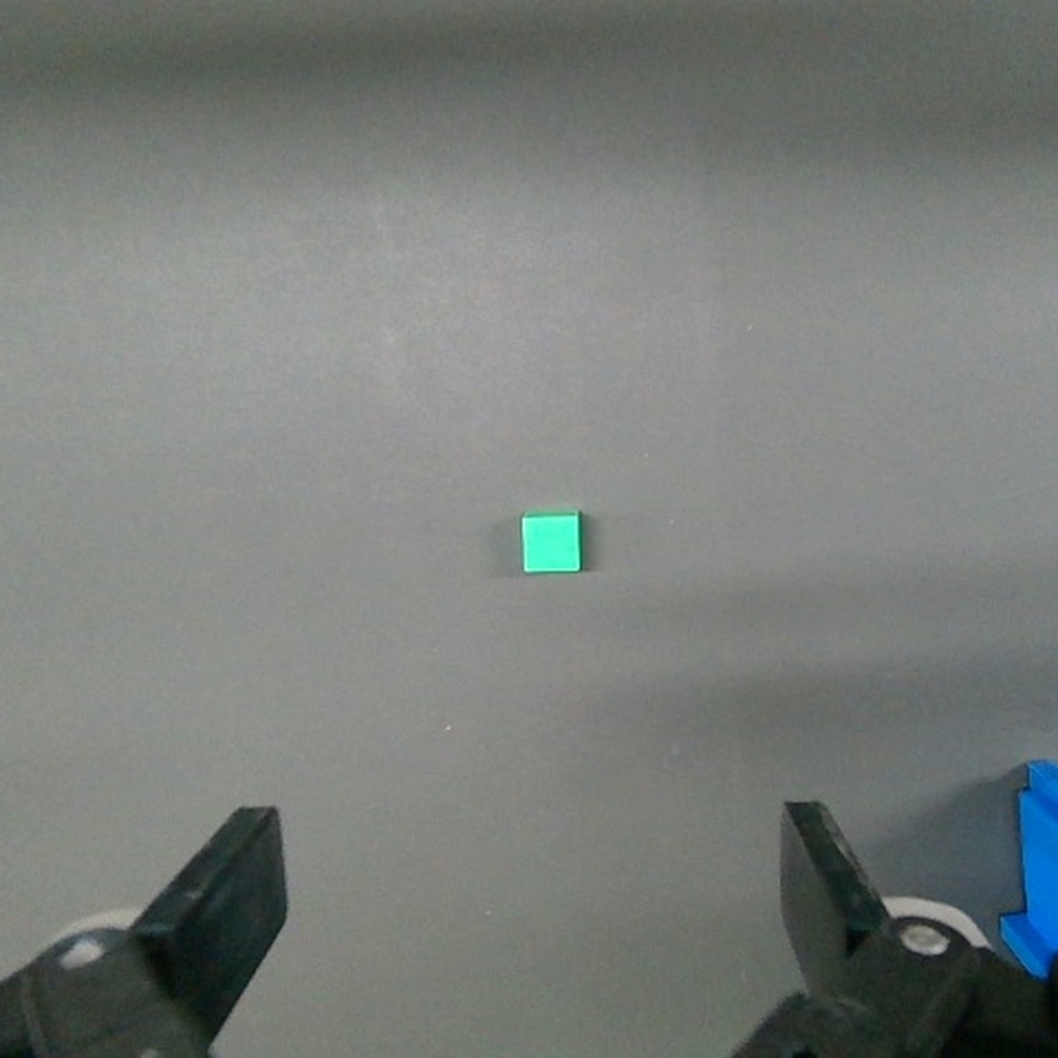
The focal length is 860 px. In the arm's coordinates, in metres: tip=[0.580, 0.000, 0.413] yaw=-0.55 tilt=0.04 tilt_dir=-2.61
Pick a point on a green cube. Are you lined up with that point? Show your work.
Green cube: pixel (549, 530)
Where the gripper would land: (587, 551)
Offset right in the image ≈ -0.022 m
Offset up in the image ≈ 0.019 m
Image right, in the arm's axes = (cos(yaw), sin(yaw)) = (cos(-0.55), sin(-0.55)) = (0.853, -0.523)
Image up, in the arm's axes = (-sin(yaw), cos(yaw)) = (0.523, 0.853)
Move = offset right · image right + offset up · image up = -0.022 · (0.853, -0.523) + 0.019 · (0.523, 0.853) = (-0.009, 0.028) m
Goal = tip + move = (0.580, 0.000) + (-0.009, 0.028) = (0.571, 0.028) m
Length of the move = √((-0.009)² + 0.028²) = 0.029 m
Lined up (within 0.02 m)? 0.029 ≥ 0.02, so no
